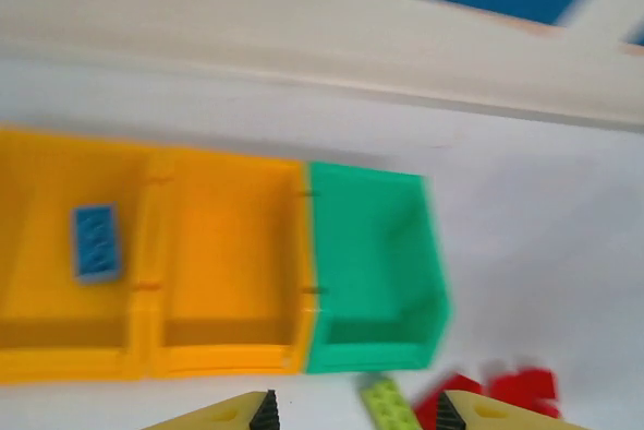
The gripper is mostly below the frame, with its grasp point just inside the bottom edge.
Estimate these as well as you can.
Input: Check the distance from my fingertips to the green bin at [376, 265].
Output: 36.2 centimetres.
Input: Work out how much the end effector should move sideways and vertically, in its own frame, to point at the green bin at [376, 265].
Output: Right: 2.5 centimetres; down: 13.7 centimetres.
